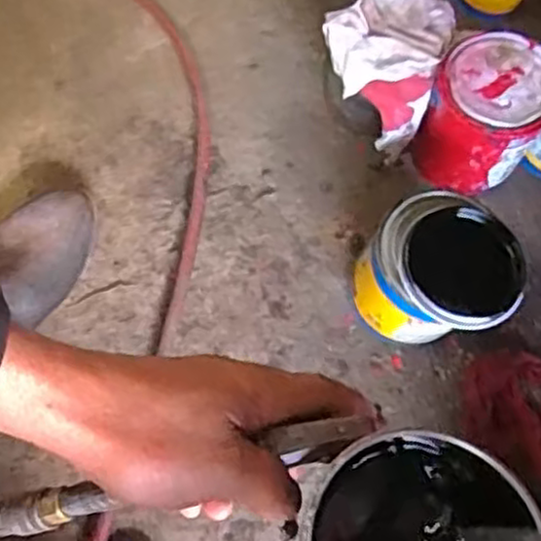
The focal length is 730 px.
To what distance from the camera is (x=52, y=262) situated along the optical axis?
67.9 cm

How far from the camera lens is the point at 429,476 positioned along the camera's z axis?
29.0 centimetres

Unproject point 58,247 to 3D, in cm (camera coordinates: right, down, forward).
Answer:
(-20.1, -2.2, 67.9)

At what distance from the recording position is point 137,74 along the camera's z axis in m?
0.779

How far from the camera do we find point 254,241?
0.731 m

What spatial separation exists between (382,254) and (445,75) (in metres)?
0.186

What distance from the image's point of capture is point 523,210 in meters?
0.762

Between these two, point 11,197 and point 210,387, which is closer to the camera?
point 210,387

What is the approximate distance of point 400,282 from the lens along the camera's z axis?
1.918 feet

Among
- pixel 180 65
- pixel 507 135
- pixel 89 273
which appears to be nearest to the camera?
pixel 507 135

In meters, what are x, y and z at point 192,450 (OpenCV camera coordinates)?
(-0.030, 0.068, 0.283)

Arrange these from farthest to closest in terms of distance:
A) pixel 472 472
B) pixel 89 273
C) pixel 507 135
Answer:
1. pixel 89 273
2. pixel 507 135
3. pixel 472 472

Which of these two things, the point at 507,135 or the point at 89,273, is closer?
the point at 507,135

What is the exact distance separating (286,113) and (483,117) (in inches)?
8.27

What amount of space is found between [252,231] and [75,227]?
0.575 ft

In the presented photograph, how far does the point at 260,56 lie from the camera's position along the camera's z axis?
0.788 m

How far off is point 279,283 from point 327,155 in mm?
145

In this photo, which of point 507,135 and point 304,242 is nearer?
point 507,135

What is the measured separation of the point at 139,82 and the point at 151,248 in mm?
196

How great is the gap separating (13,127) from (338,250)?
0.363m

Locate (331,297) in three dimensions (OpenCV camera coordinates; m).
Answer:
(0.057, 0.024, 0.717)

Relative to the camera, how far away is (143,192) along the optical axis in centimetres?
73.7

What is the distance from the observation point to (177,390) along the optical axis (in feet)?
0.966
